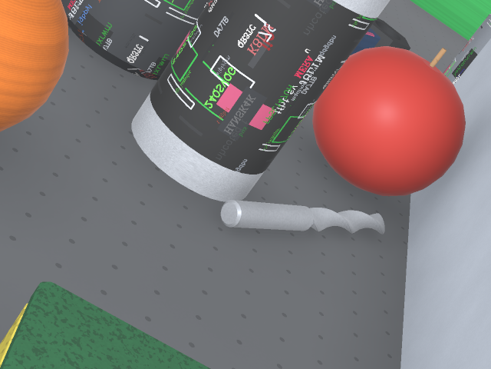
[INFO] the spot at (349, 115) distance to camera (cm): 44.7
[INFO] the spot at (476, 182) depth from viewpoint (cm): 42.1
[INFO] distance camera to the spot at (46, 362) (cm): 20.1
